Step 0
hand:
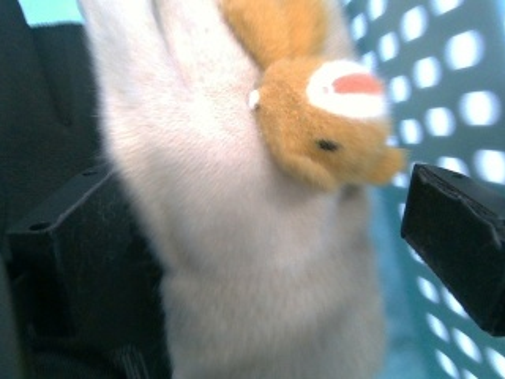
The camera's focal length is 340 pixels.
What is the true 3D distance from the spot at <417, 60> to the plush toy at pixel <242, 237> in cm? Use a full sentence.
Measured point to point, the spot at <417, 60> and the plush toy at pixel <242, 237> are 7.4cm apart.
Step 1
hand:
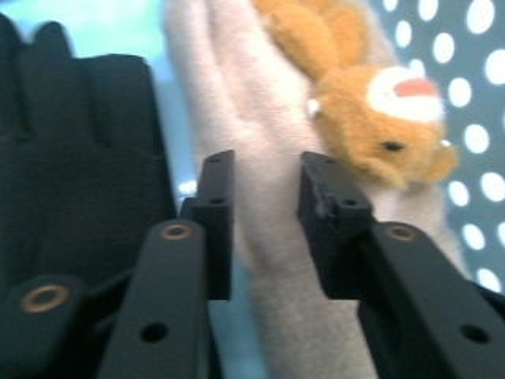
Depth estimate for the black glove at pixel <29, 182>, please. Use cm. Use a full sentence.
Looking through the camera, the black glove at pixel <29, 182> is about 11.6cm away.
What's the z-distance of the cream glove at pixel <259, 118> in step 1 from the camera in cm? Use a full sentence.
Along the camera's viewing axis, the cream glove at pixel <259, 118> in step 1 is 11.0cm out.
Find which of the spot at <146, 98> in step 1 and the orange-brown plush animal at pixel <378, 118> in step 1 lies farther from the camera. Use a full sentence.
Of the spot at <146, 98> in step 1 and the orange-brown plush animal at pixel <378, 118> in step 1, the camera is farther from the spot at <146, 98> in step 1.
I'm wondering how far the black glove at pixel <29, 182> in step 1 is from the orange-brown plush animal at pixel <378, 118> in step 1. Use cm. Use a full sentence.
Measured point to point, the orange-brown plush animal at pixel <378, 118> in step 1 and the black glove at pixel <29, 182> in step 1 are 11.5cm apart.
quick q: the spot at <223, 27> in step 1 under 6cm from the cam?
no
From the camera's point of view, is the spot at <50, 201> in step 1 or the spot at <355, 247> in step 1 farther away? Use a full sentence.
Between the spot at <355, 247> in step 1 and the spot at <50, 201> in step 1, the object deeper in the scene is the spot at <50, 201> in step 1.
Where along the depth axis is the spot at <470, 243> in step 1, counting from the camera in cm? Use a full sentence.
The camera sees the spot at <470, 243> in step 1 at a depth of 11.4cm.
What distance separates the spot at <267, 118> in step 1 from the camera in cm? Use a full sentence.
The distance between the lens and the spot at <267, 118> in step 1 is 10.9cm.
